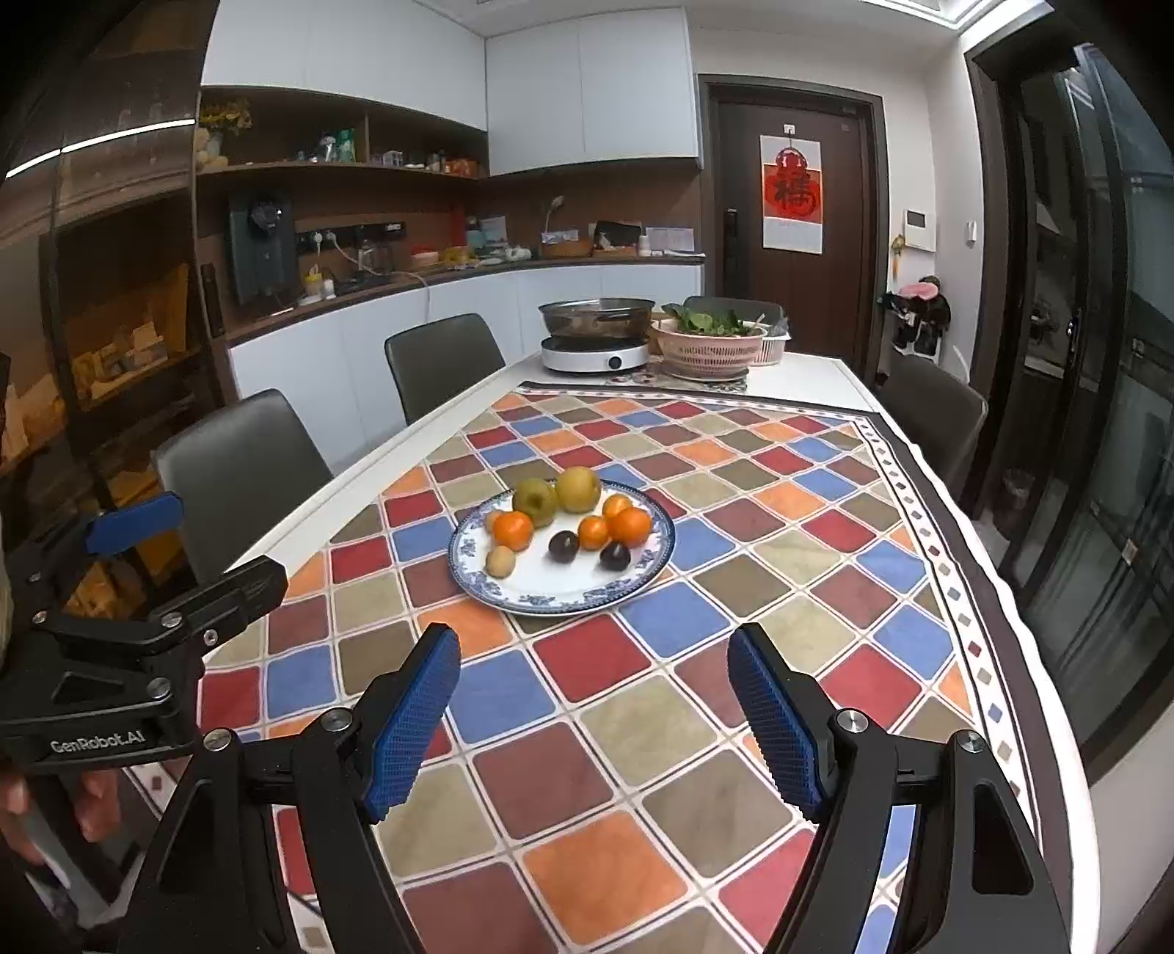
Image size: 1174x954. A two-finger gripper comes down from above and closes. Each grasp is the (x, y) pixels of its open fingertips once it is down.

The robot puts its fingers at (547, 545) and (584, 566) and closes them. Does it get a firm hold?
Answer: Yes

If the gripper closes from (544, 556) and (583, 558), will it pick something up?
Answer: Yes

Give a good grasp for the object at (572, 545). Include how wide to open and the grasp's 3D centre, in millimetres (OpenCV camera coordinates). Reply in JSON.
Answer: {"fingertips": [[545, 555], [583, 556]], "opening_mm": 36, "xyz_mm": [-27, 47, 419]}

